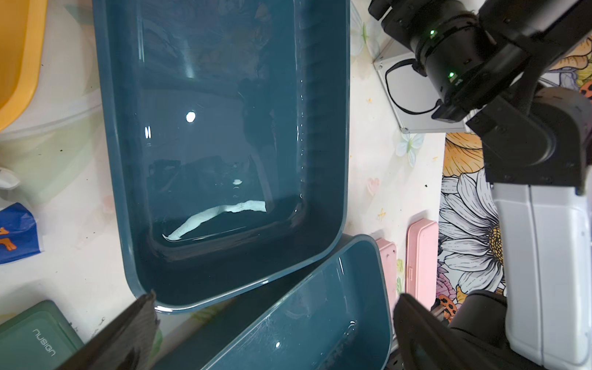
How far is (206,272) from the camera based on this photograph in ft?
0.84

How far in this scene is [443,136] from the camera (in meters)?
0.62

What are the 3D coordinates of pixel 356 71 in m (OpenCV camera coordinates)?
(0.099, -0.176, 0.406)

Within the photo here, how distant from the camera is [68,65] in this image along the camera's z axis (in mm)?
187

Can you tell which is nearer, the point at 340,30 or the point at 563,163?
the point at 563,163

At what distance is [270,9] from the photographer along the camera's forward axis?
288 millimetres

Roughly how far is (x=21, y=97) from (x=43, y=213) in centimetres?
10.7

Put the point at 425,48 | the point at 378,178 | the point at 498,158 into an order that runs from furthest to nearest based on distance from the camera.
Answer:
the point at 378,178 > the point at 425,48 > the point at 498,158

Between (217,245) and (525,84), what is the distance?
1.059 feet

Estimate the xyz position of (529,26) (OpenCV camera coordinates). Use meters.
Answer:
(0.179, -0.115, 0.198)

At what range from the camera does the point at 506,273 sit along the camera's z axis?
0.895ft

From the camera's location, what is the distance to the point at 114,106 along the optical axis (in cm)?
15.9

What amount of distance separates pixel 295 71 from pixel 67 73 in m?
0.24

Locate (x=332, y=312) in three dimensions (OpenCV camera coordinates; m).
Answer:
(0.060, 0.205, 0.446)

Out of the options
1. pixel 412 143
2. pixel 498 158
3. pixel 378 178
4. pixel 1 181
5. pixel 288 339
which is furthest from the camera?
pixel 412 143

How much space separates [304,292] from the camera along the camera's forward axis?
397mm

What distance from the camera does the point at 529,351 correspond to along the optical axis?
27.8cm

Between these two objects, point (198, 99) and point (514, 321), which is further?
point (514, 321)

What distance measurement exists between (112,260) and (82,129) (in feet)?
0.39

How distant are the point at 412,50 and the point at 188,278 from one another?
1.130ft

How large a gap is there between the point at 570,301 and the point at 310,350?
327mm

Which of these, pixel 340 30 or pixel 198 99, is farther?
pixel 340 30

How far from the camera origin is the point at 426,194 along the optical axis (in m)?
0.60
